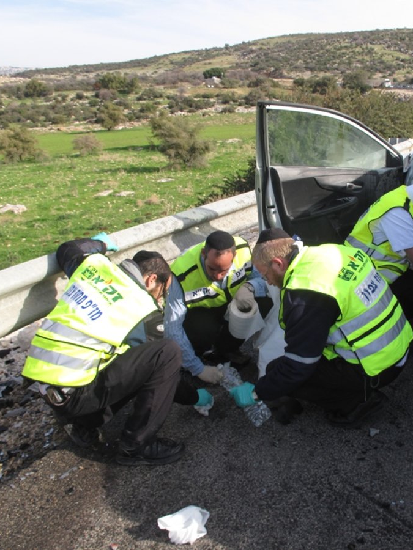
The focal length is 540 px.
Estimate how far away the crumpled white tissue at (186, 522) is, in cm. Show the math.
Edges: (157, 521), (207, 521)
True span ≈ 20.8 cm
Span in the image = 207 − 157 = 50 px
Distance from the camera = focal length × true span / span in the image = 540 × 20.8 / 50 = 224.6 cm
